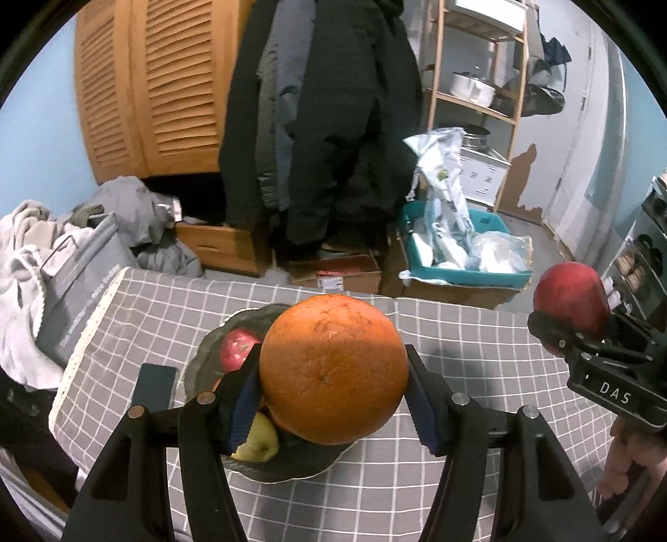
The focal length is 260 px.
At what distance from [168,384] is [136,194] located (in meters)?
0.612

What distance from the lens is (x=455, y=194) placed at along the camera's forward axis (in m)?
0.614

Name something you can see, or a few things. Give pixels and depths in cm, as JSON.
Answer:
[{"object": "grey checked tablecloth", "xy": [480, 367], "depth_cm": 35.5}, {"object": "yellow fruit", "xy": [259, 444], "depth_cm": 22.8}, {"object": "wooden shelf", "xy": [475, 107], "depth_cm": 54.2}, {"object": "red apple", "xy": [238, 348], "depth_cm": 30.5}, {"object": "dark bowl", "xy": [209, 350], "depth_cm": 32.2}]

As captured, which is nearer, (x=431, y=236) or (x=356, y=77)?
(x=356, y=77)

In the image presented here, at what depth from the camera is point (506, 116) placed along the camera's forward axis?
0.535 m

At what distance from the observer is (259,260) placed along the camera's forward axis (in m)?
0.896

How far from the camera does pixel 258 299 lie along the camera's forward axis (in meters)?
0.416

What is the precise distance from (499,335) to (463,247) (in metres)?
0.277

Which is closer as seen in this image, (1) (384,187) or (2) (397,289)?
(1) (384,187)

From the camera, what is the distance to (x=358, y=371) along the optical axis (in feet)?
0.269

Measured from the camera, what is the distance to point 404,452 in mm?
254

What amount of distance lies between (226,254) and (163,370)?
61.4cm

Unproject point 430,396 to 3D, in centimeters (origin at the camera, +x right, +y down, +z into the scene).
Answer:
(3.2, 3.7, 7.3)

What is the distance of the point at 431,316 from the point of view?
405 millimetres

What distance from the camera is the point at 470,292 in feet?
1.877

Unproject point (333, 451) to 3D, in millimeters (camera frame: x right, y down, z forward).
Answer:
(2, 187, 237)

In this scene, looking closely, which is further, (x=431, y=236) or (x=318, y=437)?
(x=431, y=236)

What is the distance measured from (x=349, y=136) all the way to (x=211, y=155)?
41.2 centimetres
